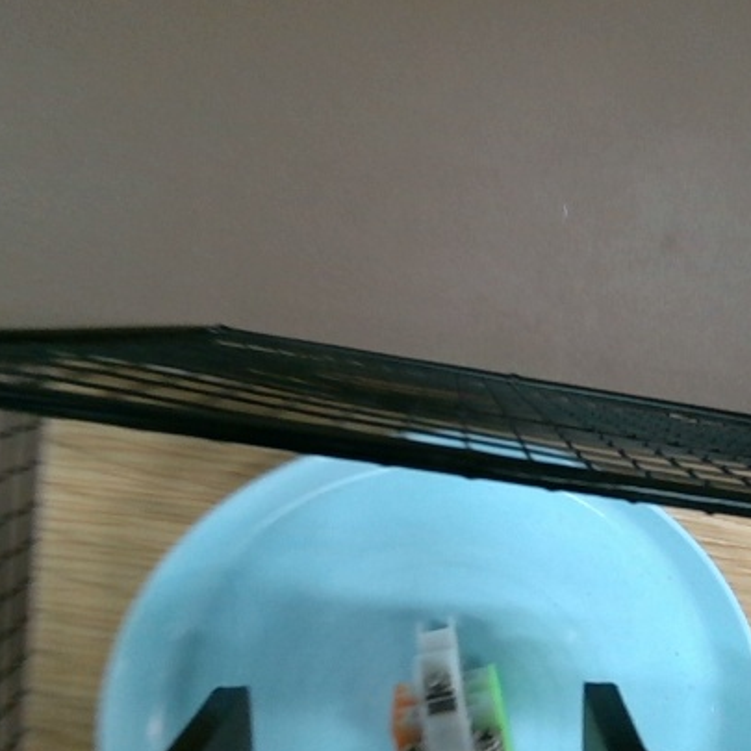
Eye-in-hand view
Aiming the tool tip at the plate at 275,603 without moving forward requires 0.044 m to the left and 0.012 m up.
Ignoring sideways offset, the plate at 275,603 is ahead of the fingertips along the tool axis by 0.042 m.
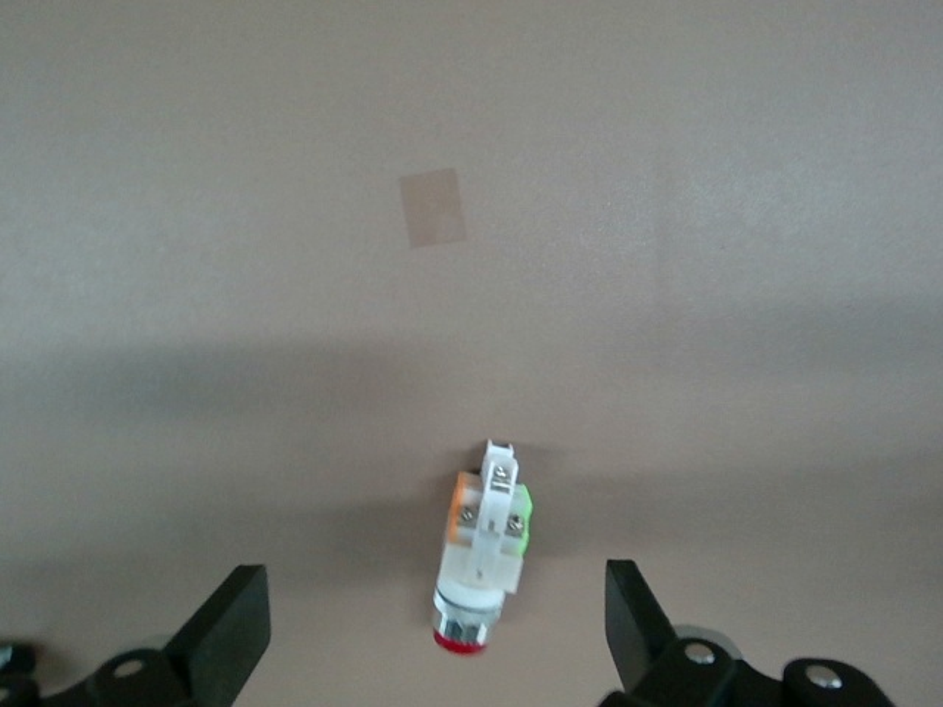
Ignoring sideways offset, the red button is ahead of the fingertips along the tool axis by 0.054 m.
